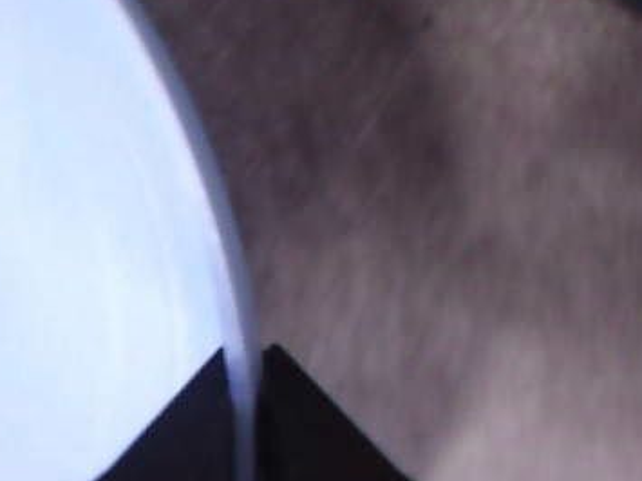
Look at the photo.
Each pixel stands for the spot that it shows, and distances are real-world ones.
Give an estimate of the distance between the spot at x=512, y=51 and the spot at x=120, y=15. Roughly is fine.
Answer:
6 cm.
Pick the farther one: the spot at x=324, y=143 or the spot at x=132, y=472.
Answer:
The spot at x=324, y=143.
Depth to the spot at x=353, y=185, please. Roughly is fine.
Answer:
14 cm.
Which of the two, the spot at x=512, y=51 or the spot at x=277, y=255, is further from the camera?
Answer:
The spot at x=277, y=255.
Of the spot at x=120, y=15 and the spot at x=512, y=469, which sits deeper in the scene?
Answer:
The spot at x=512, y=469.
